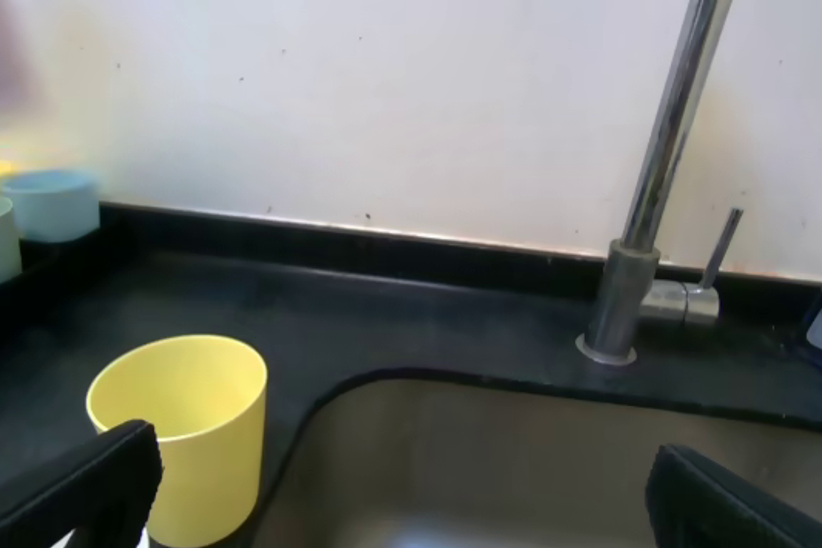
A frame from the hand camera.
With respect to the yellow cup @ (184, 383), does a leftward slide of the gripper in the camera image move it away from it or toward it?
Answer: toward it
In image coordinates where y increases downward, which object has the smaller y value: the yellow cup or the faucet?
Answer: the faucet
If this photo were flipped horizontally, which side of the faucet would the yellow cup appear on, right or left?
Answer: right
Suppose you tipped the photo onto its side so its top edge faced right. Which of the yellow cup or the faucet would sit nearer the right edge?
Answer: the faucet
